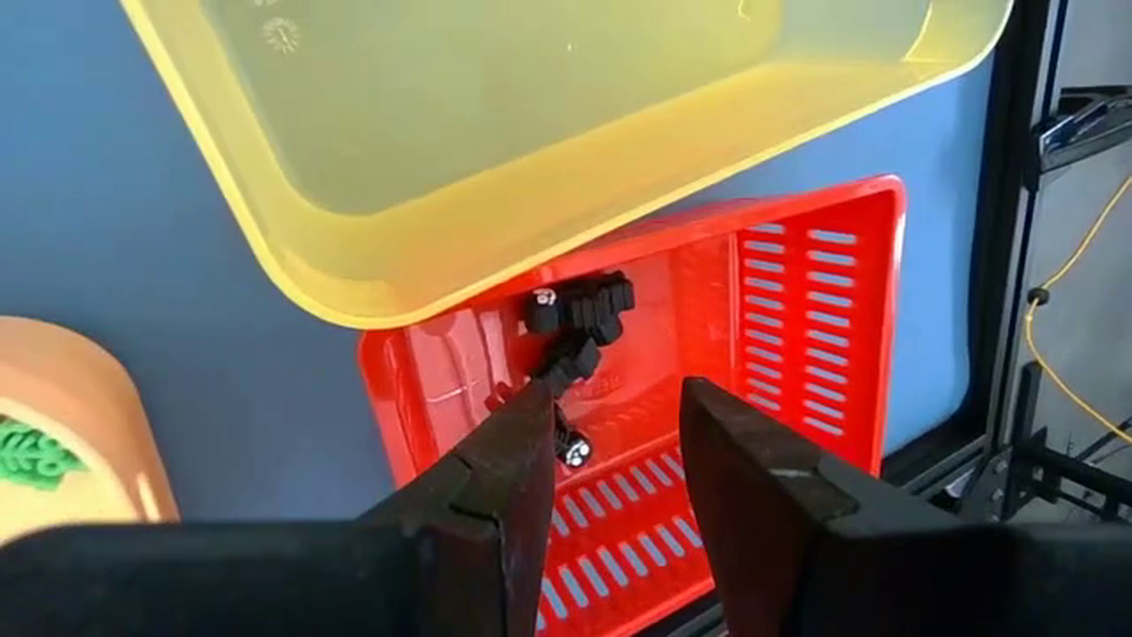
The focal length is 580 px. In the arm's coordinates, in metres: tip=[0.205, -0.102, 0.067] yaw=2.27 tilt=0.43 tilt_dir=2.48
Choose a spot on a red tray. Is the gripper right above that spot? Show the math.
Red tray: at (779, 301)
Going straight down, the gripper lands at: (495, 314)
Error right in the picture: about 0.100 m
Error up in the picture: about -0.002 m
Picture right, in the arm's axes = (cos(yaw), sin(yaw)) = (cos(2.27), sin(2.27)) = (-0.644, 0.765)
Picture up, in the arm's axes = (-sin(yaw), cos(yaw)) = (-0.765, -0.644)
Move = error right * picture right + error up * picture up = 0.100 * (-0.644, 0.765) + (-0.002) * (-0.765, -0.644) = (-0.063, 0.078) m
Target = tip + move = (0.205, -0.102) + (-0.063, 0.078) = (0.142, -0.024) m
Length of the move = sqrt((-0.063)^2 + 0.078^2) = 0.100 m
Lined up (within 0.02 m)? 0.100 >= 0.02, so no
